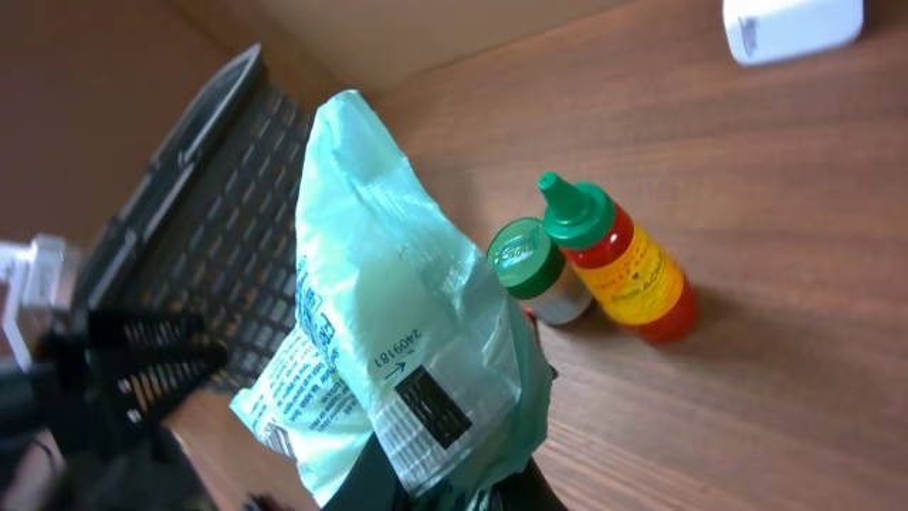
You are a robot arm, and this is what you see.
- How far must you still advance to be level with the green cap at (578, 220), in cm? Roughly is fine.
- 17 cm
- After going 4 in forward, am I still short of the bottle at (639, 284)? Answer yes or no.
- yes
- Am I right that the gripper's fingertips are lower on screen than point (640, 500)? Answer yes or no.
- no
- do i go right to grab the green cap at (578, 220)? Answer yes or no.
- yes
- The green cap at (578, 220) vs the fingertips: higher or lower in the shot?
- higher
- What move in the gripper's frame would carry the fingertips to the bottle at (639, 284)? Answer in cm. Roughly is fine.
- 12 cm right / 7 cm down / 19 cm forward
